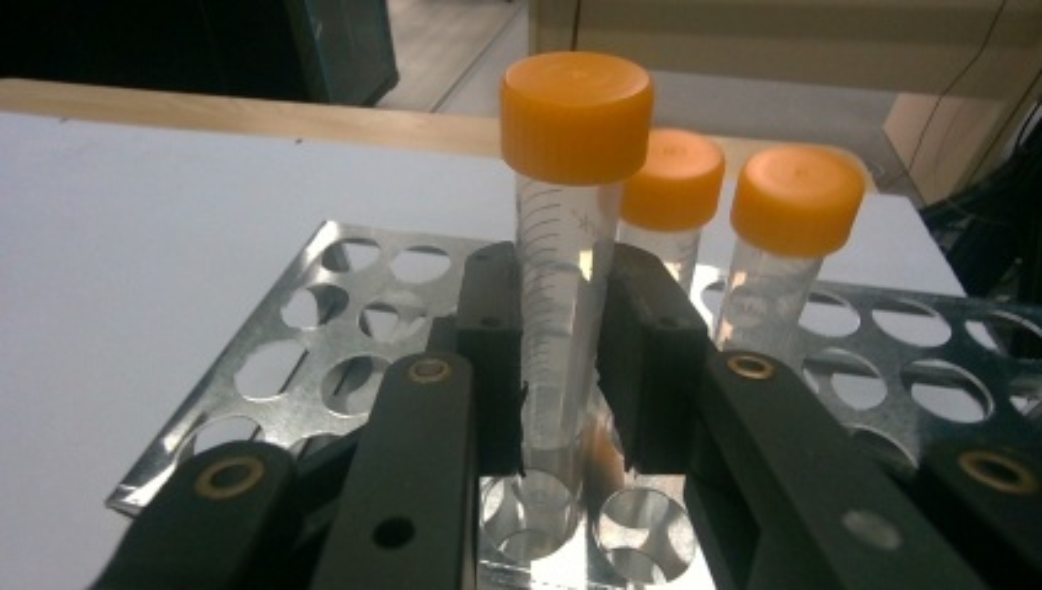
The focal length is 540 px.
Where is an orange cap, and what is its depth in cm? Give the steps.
Position in the image: (576, 97)
Edges: (502, 118), (650, 118)
Span in the image = 650 − 502 = 148 px
True span ≈ 1.8 cm
Depth = focal length × true span / span in the image = 540 × 1.8 / 148 = 6.6 cm
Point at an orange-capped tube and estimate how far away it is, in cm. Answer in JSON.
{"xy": [802, 180], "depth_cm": 9.3}
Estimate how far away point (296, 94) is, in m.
1.427
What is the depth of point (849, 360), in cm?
13.8
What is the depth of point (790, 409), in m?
0.065
